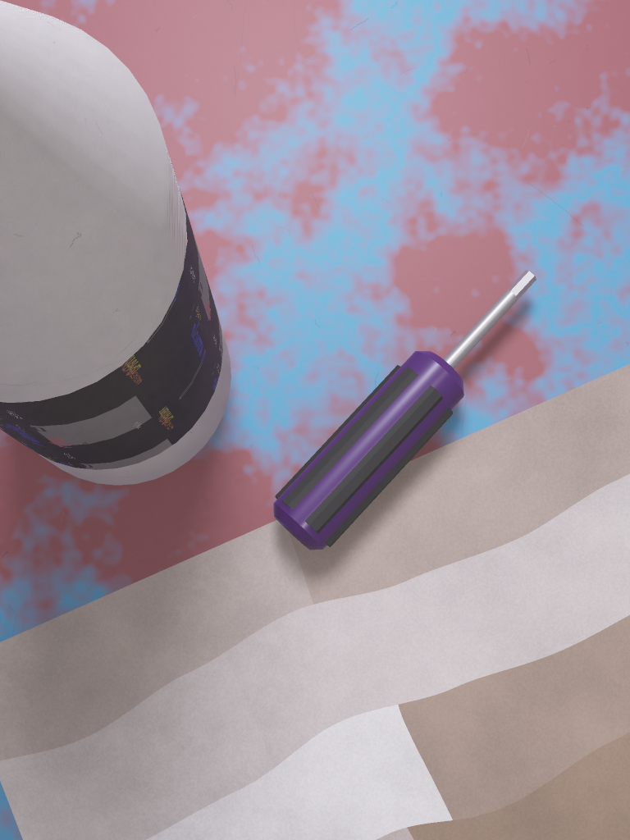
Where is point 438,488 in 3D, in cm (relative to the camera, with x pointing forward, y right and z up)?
(42.6, 4.2, -2.3)

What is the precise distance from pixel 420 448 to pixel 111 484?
10.5cm

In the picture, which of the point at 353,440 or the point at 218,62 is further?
the point at 218,62

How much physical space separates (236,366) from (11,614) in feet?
0.370

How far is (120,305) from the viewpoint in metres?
0.248

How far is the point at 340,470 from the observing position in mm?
404

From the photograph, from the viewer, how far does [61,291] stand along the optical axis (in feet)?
0.767

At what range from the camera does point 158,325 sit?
0.282 meters

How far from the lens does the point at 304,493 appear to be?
0.403 meters

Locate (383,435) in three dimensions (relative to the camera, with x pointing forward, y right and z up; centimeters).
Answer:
(40.6, 2.2, -0.5)

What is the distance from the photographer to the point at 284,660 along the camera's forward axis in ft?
1.366

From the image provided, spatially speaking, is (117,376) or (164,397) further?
(164,397)

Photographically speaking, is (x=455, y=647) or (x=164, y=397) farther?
(x=455, y=647)

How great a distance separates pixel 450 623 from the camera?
0.418m

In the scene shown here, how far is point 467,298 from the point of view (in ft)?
1.437

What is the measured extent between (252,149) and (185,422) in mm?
121

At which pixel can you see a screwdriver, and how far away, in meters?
(381,437), 0.406 meters

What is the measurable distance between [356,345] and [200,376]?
9.2 cm
